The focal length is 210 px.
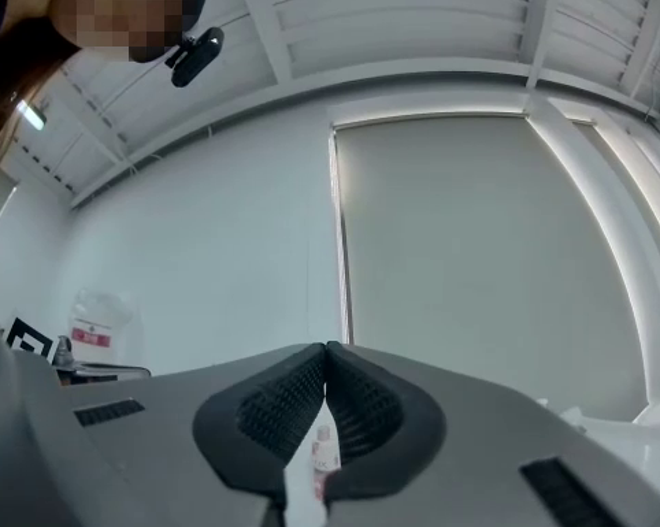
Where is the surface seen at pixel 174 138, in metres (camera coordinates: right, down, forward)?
(-1.363, -1.059, 1.338)

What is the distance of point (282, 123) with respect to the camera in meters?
1.20

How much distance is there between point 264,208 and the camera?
2.971ft

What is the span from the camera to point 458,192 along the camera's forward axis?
0.93 metres

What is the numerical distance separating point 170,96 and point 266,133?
1.04 metres

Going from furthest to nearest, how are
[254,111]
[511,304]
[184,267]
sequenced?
[254,111] → [184,267] → [511,304]

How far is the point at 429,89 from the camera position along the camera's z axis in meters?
1.07

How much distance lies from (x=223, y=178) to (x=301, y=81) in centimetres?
85.6

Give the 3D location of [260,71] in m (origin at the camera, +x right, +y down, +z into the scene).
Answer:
(-0.508, -1.403, 1.101)

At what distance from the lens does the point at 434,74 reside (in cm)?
112.4

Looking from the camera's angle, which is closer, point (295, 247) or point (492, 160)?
point (295, 247)

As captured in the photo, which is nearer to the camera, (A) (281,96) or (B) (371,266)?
(B) (371,266)

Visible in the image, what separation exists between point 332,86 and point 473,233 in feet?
4.71

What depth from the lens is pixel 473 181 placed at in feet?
3.07

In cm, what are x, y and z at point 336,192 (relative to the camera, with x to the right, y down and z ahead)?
(3.1, -34.5, 96.2)

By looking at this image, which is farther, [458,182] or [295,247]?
[458,182]

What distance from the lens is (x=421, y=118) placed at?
3.915ft

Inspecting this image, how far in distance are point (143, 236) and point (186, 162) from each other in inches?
26.83

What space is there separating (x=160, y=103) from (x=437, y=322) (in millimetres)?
2483

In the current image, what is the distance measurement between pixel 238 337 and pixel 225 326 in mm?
77

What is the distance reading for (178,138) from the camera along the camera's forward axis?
1356 mm

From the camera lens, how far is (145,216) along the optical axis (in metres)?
1.15

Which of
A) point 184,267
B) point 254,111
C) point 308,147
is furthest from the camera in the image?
point 254,111
